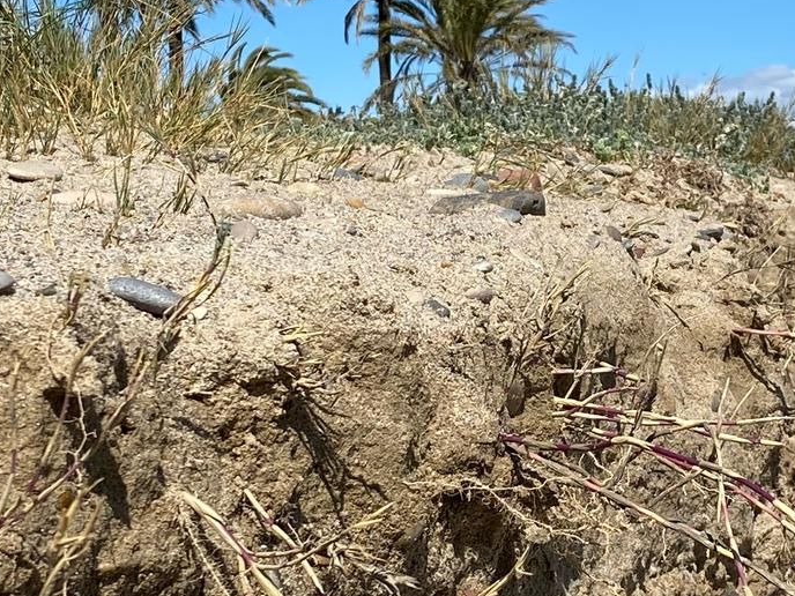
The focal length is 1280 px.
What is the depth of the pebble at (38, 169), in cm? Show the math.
Edges: (4, 172), (62, 168)
True size ~ 13.1 cm
Apparent size = sqrt((62 - 4)**2 + (172 - 168)**2) = 58 px
Distance from the camera = focal length * true size / apparent size = 1280 * 13.1 / 58 = 289.1 cm
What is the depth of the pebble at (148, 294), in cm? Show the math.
Edges: (108, 279), (175, 308)
True size ~ 11.7 cm
Apparent size = sqrt((175 - 108)**2 + (308 - 279)**2) = 73 px
Distance from the camera = focal length * true size / apparent size = 1280 * 11.7 / 73 = 205.2 cm
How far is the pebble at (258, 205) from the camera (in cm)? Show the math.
Edges: (225, 204), (302, 210)
True size ~ 17.9 cm
Apparent size = sqrt((302 - 225)**2 + (210 - 204)**2) = 77 px
Distance from the camera = focal length * true size / apparent size = 1280 * 17.9 / 77 = 297.6 cm
